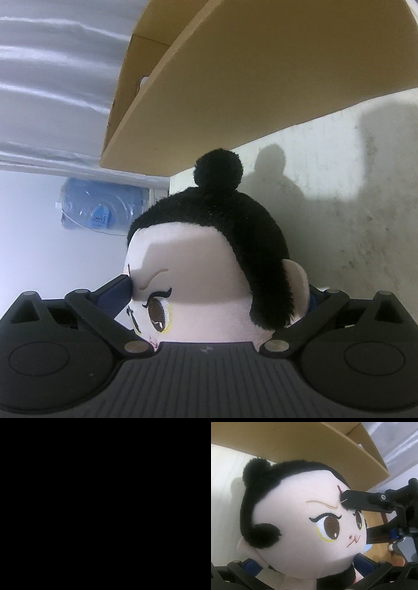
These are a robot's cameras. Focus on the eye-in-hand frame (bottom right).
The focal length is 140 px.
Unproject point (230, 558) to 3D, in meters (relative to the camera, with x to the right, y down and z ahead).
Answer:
(-0.105, 0.062, 0.138)

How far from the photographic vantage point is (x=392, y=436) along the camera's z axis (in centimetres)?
56.5

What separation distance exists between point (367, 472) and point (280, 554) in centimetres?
24.4

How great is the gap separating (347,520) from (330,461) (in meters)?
0.16

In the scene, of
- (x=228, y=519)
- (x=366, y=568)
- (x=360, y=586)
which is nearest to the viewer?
(x=360, y=586)

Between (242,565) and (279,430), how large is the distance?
192 millimetres

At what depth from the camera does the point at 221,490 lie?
0.17m

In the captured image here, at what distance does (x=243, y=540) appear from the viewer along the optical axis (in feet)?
0.35

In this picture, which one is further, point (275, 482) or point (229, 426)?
point (229, 426)

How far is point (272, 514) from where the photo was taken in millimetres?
106

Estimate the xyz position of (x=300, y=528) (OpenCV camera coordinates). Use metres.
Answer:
(-0.011, 0.018, 0.106)

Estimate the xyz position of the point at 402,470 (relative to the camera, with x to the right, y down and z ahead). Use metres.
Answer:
(0.643, -0.279, 0.824)

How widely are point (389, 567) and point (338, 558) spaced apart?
4.6cm

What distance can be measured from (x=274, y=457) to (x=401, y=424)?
0.65 meters

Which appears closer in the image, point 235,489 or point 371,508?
point 371,508

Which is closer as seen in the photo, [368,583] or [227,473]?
[368,583]

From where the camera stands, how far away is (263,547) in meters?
0.10

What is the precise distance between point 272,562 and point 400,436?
828 mm

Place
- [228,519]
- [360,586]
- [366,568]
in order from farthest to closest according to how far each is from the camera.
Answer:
[228,519] → [366,568] → [360,586]

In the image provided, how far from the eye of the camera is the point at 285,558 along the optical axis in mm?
105

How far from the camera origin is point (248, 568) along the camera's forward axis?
0.297ft

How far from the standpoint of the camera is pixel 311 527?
0.352ft

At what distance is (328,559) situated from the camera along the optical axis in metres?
0.11
